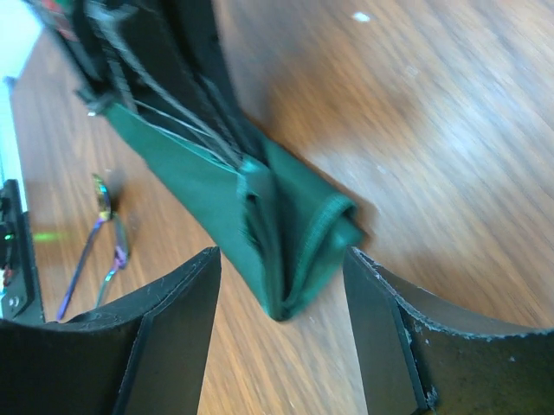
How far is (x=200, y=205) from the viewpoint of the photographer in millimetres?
240

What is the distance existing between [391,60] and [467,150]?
6.3 centimetres

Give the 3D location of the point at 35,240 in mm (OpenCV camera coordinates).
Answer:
(-349, 39, 472)

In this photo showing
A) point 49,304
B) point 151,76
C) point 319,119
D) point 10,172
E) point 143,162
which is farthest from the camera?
point 10,172

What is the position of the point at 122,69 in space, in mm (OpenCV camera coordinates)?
(-75, -66, 156)

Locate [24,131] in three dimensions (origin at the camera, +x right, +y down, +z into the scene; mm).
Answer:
(-402, -126, 521)

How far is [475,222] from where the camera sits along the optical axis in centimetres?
15.2

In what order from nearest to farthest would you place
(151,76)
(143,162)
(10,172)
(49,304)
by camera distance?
(151,76), (143,162), (49,304), (10,172)

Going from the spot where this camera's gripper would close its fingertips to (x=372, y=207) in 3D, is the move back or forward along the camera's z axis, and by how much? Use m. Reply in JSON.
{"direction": "forward", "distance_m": 0.032}

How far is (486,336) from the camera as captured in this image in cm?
4.4

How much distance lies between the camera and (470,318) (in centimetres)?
7.1

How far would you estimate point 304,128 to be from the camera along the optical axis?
0.688ft

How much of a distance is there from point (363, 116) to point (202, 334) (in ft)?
0.453

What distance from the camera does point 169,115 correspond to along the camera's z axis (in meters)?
0.193

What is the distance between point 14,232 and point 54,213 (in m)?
0.103

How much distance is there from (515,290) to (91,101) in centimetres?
23.0

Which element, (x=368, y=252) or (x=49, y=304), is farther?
(x=49, y=304)

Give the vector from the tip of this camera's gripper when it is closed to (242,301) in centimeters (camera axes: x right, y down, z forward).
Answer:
(-2.7, 4.3, 8.4)

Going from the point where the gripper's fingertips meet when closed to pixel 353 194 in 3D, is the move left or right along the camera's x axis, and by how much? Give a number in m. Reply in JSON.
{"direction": "right", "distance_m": 0.040}

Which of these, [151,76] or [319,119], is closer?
[151,76]

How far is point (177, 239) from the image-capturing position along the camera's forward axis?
28.0 cm

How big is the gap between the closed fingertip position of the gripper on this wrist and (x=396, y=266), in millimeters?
64

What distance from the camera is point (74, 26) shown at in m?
0.122

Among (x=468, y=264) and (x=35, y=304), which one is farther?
(x=35, y=304)

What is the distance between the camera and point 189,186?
0.249 m

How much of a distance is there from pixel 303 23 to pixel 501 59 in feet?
0.387

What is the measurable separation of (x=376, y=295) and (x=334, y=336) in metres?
0.107
